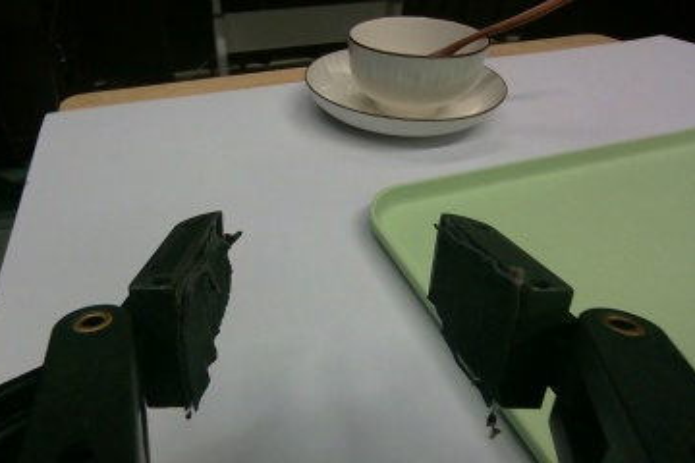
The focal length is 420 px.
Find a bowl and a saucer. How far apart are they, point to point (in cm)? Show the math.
Bowl: pixel (412, 81), depth ≈ 32.4 cm
Saucer: pixel (392, 122), depth ≈ 32.5 cm
Difference across the image ≈ 3.5 cm
Depth difference = 32.5 - 32.4 = 0.1 cm
Straight-line distance = √(difference across the image² + depth difference²) = √(3.5² + 0.1²) = 3.5 cm
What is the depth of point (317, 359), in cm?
19.8
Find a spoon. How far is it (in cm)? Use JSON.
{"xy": [522, 22], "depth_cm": 33.4}
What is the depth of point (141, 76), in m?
1.735
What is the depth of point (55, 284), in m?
0.234
